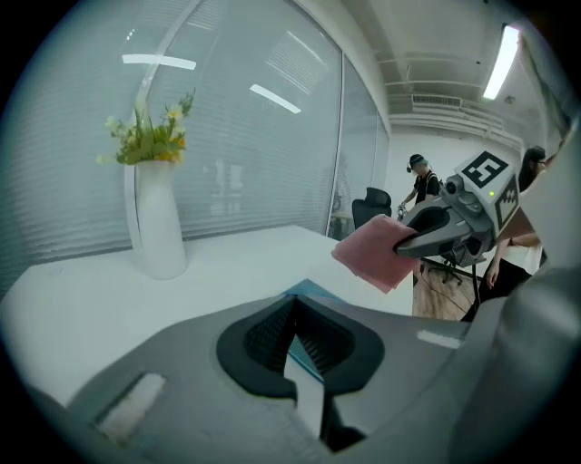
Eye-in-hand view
Which one is deeper in the image, point column 182, row 197 or point column 304, row 188? Answer in a sentence. Answer: Point column 304, row 188, it's more distant.
Along the viewing direction, how far away is point column 408, row 159? Answer in a sentence. Answer: It's 82.9 in away.
What's the distance to point column 212, row 246 from the camera position? Answer in a sentence. Answer: It's 16.4 in away.
20 in — is point column 310, row 159 closer than that to the camera? Answer: no
please estimate depth for point column 266, row 275
Tell me briefly. Answer: 12.9 in, roughly.
From the viewpoint of this shot, is point column 182, row 176 under 30 in away? Answer: yes
What's the length of the vector from point column 182, row 197 to point column 310, row 159? Tell me briefly. Answer: Approximately 27.1 in.
What distance separates point column 182, row 176 from point column 266, row 275? Tell me briefly. Answer: Straight line: 16.6 in.
